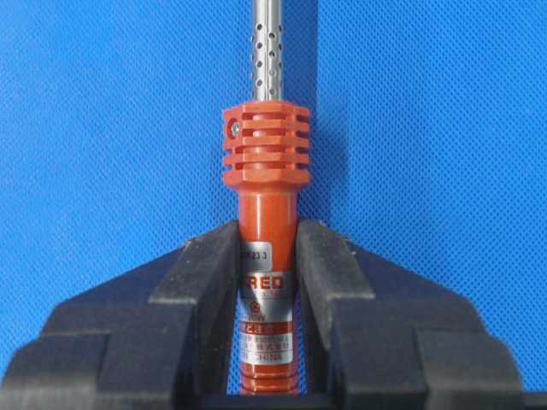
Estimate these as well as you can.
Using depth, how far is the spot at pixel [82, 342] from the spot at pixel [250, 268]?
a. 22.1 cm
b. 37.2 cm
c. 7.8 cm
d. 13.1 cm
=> c.
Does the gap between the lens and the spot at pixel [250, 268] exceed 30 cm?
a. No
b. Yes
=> a.
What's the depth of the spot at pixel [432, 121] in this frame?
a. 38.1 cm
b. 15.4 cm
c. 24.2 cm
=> b.
